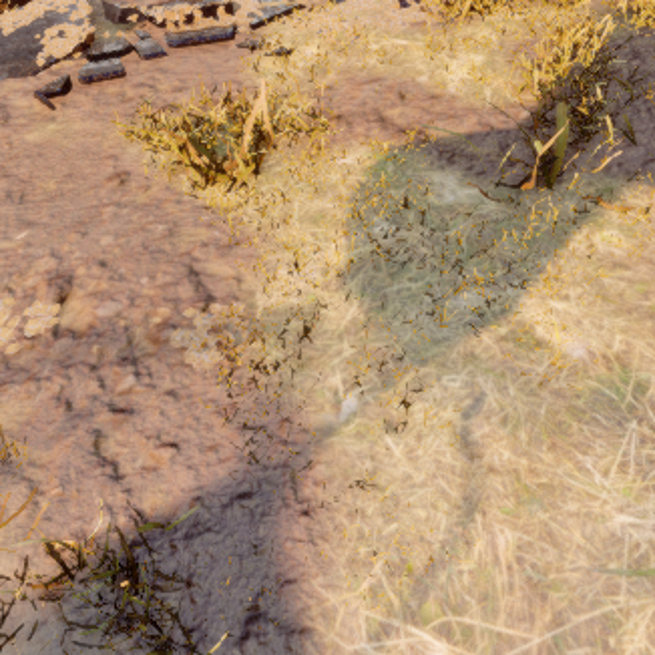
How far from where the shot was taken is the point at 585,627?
3.82 meters

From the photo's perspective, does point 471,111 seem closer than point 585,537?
No

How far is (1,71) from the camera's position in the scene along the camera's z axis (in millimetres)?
9161

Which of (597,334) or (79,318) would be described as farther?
(79,318)

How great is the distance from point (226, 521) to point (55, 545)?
102 centimetres

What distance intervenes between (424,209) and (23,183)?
189 inches

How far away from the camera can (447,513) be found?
165 inches

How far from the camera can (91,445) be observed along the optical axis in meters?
4.66

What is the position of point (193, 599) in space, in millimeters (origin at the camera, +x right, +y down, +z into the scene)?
(-792, 1568, 4001)

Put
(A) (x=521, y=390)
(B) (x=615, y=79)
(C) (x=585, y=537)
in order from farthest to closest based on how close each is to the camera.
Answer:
1. (B) (x=615, y=79)
2. (A) (x=521, y=390)
3. (C) (x=585, y=537)

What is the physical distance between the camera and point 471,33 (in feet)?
27.0

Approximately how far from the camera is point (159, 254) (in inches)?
235

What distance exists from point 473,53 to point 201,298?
4.94 meters

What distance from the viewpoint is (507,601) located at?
12.9 feet

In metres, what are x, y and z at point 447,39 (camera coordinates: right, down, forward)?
(1.58, -3.85, 8.16)

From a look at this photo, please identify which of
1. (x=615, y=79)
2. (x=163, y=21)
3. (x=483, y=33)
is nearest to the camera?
(x=615, y=79)

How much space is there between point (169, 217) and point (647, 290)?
4.43m

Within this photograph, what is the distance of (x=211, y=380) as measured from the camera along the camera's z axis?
197 inches

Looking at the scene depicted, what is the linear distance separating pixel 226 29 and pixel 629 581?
28.2 ft

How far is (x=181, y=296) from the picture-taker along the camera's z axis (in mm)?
5598

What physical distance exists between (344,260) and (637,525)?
9.73ft

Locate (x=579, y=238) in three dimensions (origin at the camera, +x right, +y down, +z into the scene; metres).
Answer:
(2.20, -0.81, 5.63)

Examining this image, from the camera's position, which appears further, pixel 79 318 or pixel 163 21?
pixel 163 21
